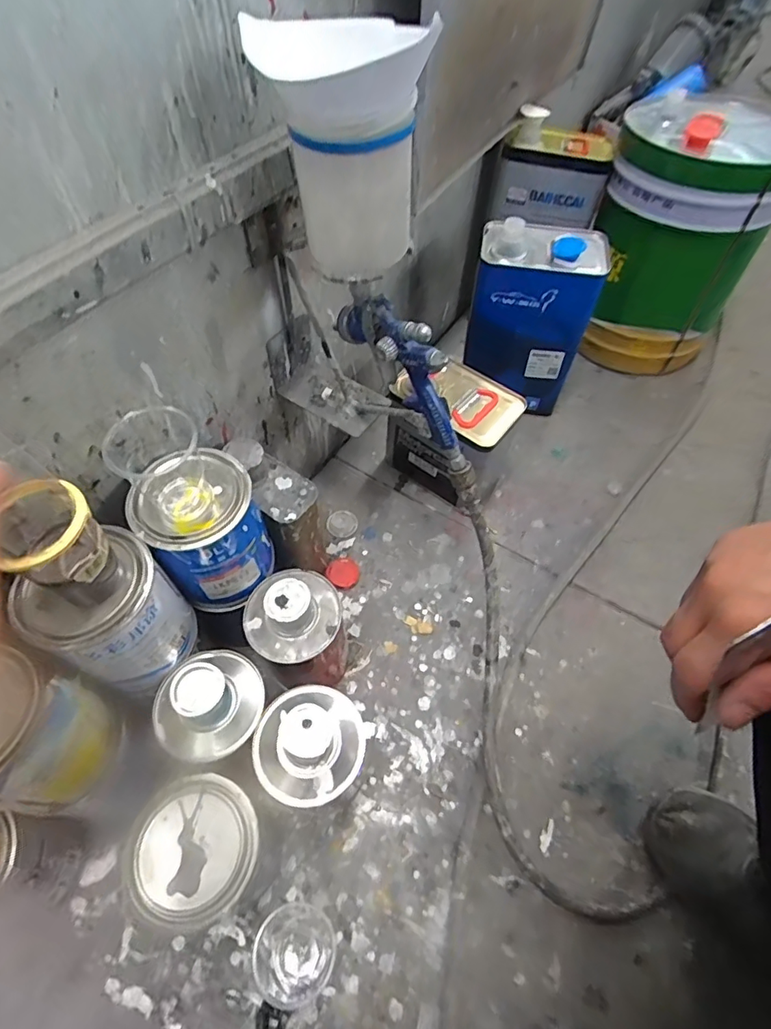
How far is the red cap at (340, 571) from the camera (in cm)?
69.9
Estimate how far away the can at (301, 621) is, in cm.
57.0
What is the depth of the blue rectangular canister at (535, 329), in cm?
79.2
